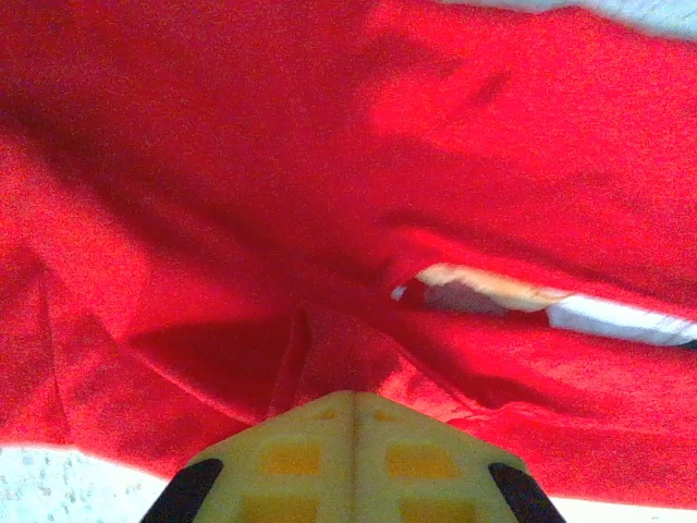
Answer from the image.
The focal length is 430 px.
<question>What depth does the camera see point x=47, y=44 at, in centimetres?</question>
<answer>Depth: 16.2 centimetres.</answer>
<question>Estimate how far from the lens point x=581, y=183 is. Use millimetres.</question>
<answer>Point x=581, y=183 sits about 197 millimetres away.</answer>
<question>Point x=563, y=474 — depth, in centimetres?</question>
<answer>That's 19.1 centimetres.</answer>
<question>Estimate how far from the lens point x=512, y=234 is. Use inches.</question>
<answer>Maybe 7.6 inches.</answer>
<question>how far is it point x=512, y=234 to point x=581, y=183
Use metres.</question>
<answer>I'd say 0.042 metres.</answer>
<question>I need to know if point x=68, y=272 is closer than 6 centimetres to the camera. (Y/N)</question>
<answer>N</answer>
